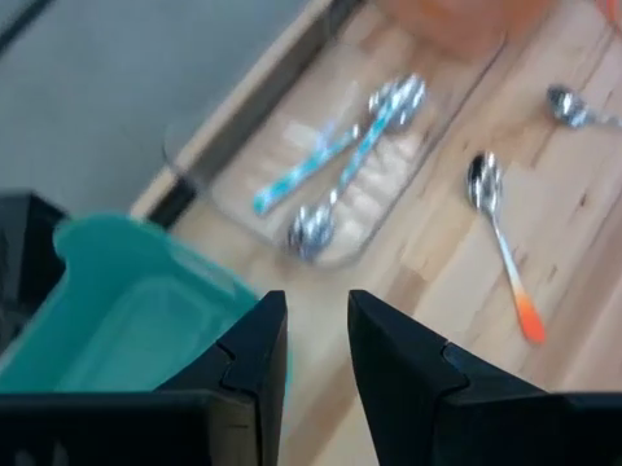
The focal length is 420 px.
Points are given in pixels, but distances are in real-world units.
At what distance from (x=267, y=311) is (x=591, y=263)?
396 millimetres

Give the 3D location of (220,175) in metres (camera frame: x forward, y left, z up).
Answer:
(0.405, 0.088, 0.056)

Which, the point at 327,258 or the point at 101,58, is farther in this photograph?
the point at 101,58

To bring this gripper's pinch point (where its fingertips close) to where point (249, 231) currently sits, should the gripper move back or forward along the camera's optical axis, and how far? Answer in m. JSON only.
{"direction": "forward", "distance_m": 0.282}

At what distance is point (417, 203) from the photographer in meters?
0.404

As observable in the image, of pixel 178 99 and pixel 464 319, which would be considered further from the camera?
pixel 178 99

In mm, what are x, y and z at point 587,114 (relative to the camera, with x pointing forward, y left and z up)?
(427, -267, 115)

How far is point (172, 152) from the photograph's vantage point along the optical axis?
1.299 feet

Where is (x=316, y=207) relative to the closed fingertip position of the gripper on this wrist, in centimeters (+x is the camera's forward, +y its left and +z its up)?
(29.0, -0.3, 4.4)

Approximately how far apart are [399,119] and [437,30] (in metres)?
0.119

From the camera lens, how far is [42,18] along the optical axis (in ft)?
4.710

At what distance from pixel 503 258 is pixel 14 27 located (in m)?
1.784

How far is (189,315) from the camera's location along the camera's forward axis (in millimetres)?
363

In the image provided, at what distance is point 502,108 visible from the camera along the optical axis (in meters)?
0.435

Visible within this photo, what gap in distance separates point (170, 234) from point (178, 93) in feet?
3.689

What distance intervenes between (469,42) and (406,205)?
0.194 m

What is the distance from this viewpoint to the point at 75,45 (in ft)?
4.612

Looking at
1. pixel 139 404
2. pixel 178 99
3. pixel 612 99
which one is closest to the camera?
pixel 139 404

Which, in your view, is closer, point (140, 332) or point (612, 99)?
point (140, 332)

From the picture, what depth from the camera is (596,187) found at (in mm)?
412

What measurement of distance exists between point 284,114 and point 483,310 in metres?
0.263

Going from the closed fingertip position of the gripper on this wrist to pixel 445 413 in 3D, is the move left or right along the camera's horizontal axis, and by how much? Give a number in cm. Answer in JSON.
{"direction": "right", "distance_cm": 1.7}

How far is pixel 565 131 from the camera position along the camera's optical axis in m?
0.429

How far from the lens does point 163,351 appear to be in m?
0.354

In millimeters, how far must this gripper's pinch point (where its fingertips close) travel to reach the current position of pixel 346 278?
274

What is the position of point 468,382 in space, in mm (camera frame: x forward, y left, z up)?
(63, -23, -22)

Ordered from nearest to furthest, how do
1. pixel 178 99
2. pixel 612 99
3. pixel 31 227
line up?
pixel 612 99 → pixel 31 227 → pixel 178 99
